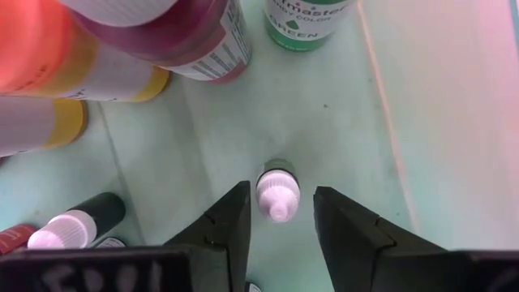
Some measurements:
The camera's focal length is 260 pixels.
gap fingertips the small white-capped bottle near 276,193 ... 1.5 cm.
